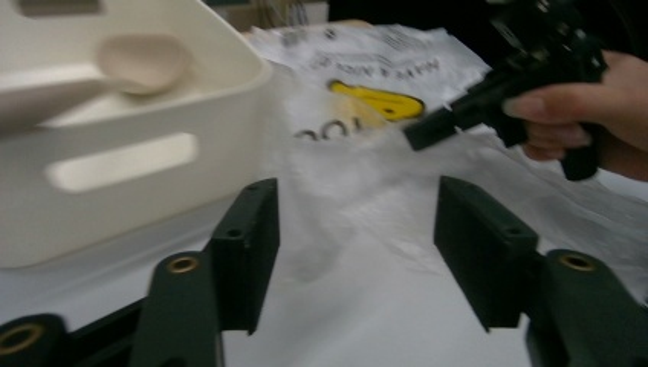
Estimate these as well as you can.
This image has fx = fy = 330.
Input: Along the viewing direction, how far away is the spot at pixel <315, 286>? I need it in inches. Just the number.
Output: 8.4
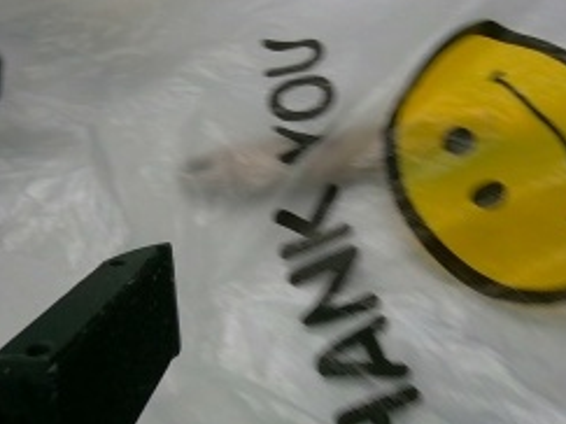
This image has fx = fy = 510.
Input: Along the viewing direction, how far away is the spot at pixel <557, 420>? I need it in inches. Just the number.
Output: 5.3
